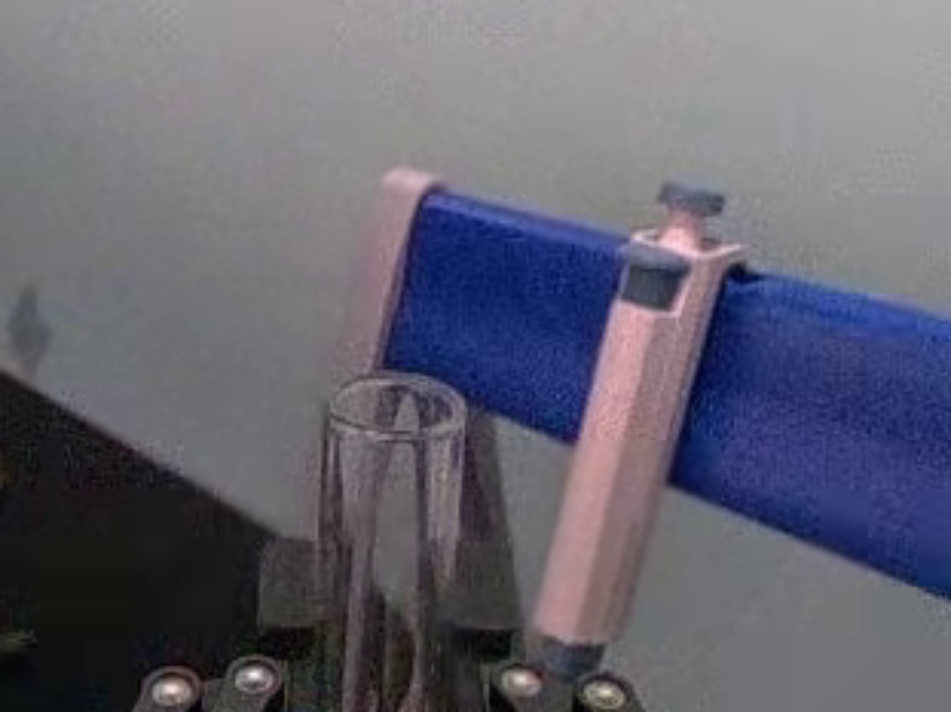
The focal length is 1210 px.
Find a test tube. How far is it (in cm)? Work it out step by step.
Position in the image: (380, 646)
Opposite edges: (320, 594), (442, 600)
Span in pixels = √((442 − 320)² + (600 − 594)²) = 122 px
Real span ≈ 1.4 cm
Distance = focal length × real span ÷ span in pixels = 1210 × 1.4 ÷ 122 = 13.9 cm
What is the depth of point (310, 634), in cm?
14.2
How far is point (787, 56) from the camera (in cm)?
43.8
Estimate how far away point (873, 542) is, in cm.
31.3
